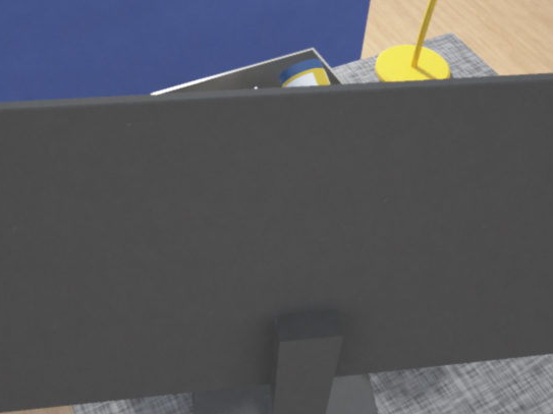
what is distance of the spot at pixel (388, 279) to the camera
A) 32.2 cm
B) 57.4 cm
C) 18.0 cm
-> B) 57.4 cm
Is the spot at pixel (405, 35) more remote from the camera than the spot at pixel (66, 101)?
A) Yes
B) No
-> A) Yes
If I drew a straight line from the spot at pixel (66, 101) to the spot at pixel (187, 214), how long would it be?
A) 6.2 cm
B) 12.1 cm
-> B) 12.1 cm
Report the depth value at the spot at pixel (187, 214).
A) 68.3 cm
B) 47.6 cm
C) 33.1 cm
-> B) 47.6 cm
